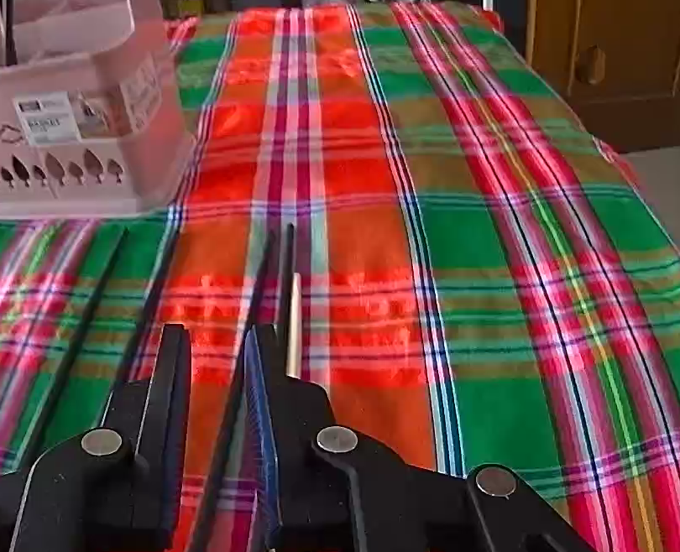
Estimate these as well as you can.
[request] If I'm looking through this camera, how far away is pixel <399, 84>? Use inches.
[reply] 16.1 in
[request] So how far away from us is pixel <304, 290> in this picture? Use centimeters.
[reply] 25.2 cm
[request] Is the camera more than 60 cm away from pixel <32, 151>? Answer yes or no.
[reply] no
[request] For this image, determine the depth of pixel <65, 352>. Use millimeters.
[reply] 223 mm
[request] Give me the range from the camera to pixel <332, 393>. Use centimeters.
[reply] 21.2 cm
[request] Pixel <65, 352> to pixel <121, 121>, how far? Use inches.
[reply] 5.1 in
